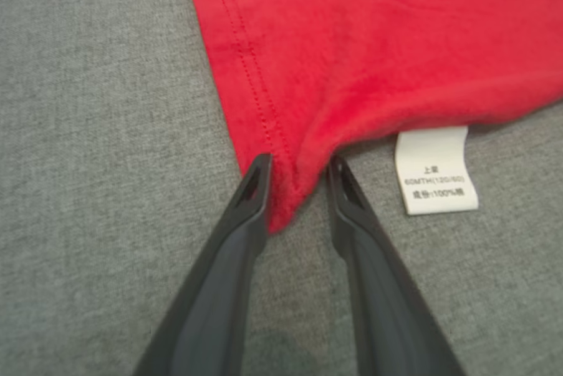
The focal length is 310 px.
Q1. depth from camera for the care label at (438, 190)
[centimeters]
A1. Estimated at 10.0 centimeters.

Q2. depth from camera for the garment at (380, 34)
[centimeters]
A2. Estimated at 12.5 centimeters.

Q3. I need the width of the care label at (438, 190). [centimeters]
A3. 2.4 centimeters wide.

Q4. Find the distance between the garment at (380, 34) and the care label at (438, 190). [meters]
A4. 0.067 meters or so.

